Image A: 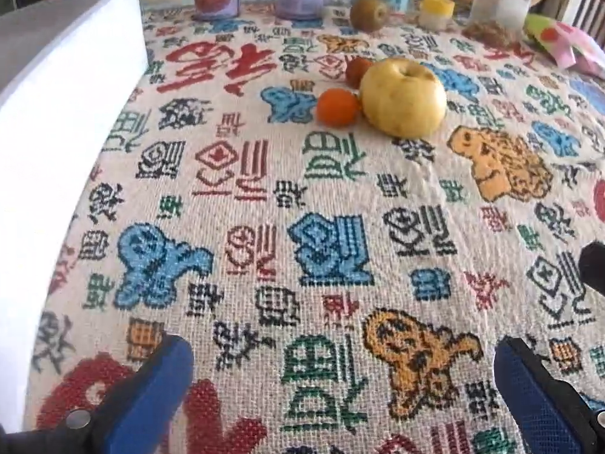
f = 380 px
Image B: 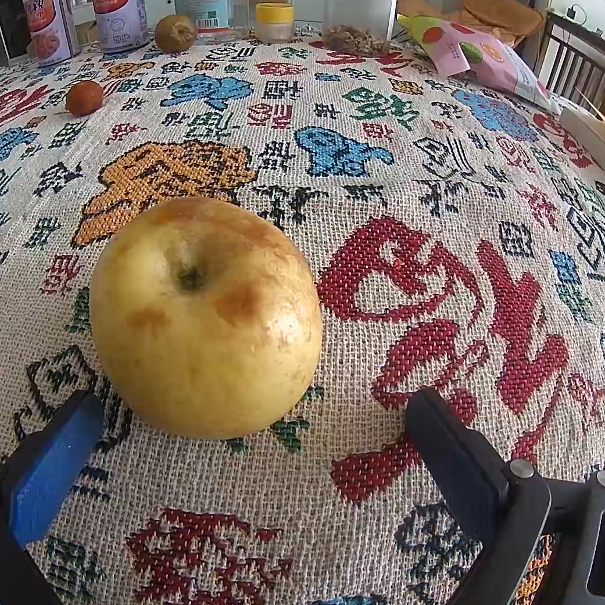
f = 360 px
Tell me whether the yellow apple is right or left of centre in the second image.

left

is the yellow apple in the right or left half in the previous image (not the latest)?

right

